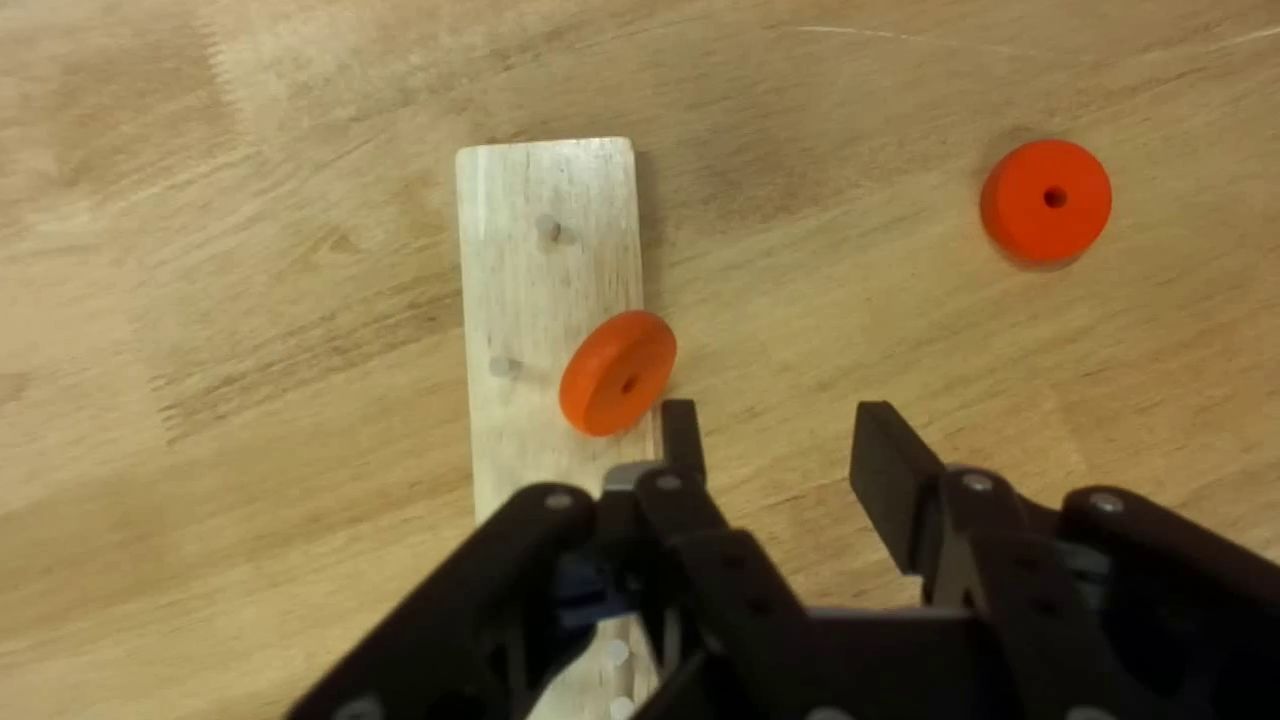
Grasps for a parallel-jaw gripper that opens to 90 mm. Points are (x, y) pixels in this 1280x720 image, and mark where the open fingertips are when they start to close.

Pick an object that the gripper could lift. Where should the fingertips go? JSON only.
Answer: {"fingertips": [[999, 120], [1077, 287]]}

